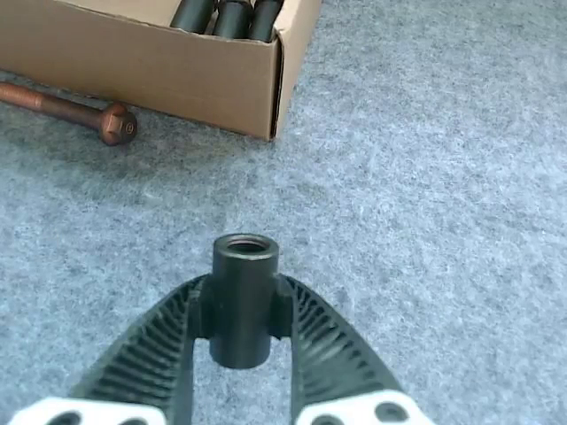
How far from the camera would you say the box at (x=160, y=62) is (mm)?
166 mm

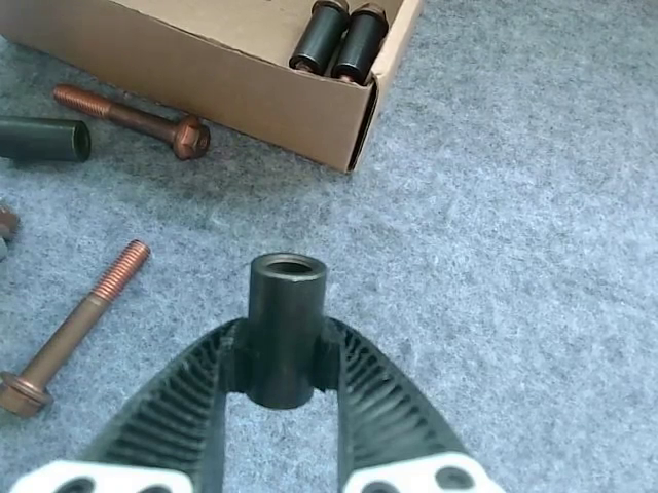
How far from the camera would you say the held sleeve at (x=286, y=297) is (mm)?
108 mm

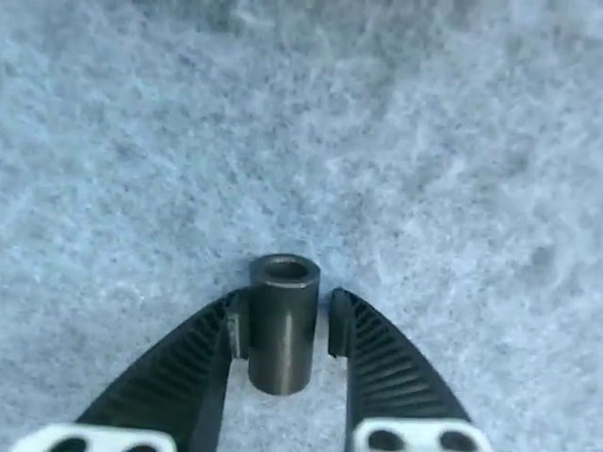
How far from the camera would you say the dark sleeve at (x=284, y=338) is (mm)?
108 mm

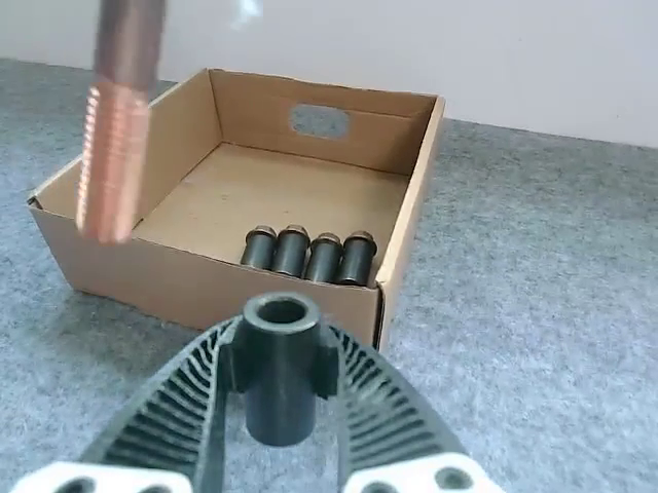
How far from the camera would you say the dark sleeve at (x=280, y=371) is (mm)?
109 mm

